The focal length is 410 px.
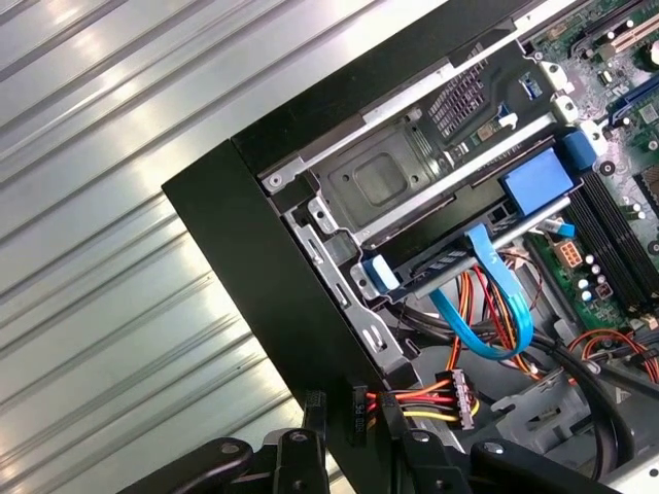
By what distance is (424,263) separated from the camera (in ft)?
0.618

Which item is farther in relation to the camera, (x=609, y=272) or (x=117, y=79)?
(x=117, y=79)

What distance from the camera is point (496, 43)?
173mm

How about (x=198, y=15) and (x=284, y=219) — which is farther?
(x=198, y=15)

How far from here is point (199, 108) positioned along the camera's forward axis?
342 mm

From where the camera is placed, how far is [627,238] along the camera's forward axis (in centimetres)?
31.7

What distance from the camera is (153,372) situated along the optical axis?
1.133ft

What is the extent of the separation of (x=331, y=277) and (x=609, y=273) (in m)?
0.261

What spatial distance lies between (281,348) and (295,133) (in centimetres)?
8.9

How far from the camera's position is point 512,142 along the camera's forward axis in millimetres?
186

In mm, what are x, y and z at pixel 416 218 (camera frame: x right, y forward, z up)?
(41, 191, 16)

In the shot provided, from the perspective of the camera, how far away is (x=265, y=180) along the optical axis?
0.174 m

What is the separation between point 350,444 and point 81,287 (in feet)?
0.956

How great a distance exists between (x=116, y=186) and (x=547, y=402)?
37.6cm

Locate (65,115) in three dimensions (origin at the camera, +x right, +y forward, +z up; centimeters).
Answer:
(-22.4, 34.1, 11.6)

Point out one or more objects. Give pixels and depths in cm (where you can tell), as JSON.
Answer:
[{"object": "black power connector", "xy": [356, 412], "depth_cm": 15.6}, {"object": "blue data cable", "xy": [523, 321]}]

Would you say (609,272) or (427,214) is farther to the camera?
(609,272)

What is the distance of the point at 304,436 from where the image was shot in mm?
111
